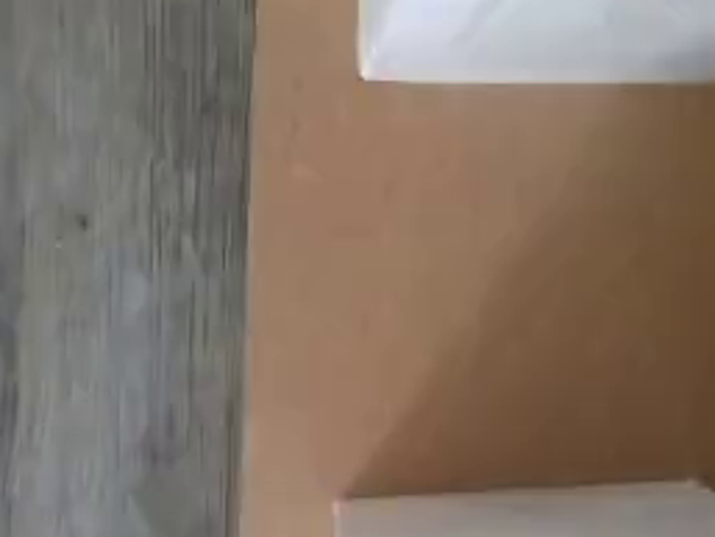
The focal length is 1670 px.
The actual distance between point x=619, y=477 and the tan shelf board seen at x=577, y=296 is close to 0.033 m.
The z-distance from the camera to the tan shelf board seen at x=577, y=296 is 0.299 m.
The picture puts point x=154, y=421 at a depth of 0.366 m.
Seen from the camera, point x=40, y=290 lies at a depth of 0.364 m.
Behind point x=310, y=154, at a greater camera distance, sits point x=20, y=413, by 0.066 m.
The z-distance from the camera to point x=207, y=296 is 0.366 m.
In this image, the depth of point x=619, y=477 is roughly 0.299 m.
